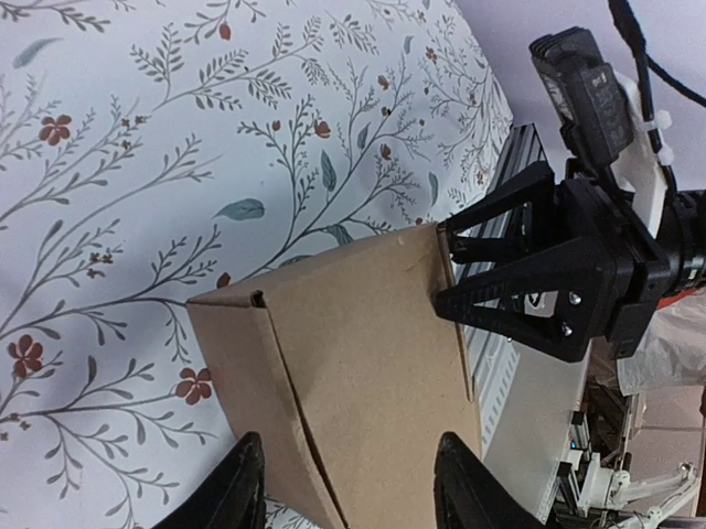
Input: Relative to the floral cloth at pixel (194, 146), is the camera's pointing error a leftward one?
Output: No.
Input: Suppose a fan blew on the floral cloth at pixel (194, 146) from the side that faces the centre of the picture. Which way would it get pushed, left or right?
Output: Left.
